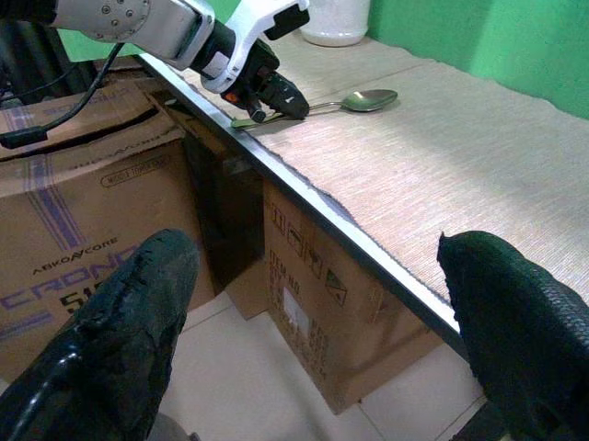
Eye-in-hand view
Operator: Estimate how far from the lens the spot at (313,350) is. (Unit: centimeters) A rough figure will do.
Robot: 75
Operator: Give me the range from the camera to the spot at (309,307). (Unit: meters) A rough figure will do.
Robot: 0.68
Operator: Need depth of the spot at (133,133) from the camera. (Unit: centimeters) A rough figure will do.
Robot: 68
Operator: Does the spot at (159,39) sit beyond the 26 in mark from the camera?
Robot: no
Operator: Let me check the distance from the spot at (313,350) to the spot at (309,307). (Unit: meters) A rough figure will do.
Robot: 0.13
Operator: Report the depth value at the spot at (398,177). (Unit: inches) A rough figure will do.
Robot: 13
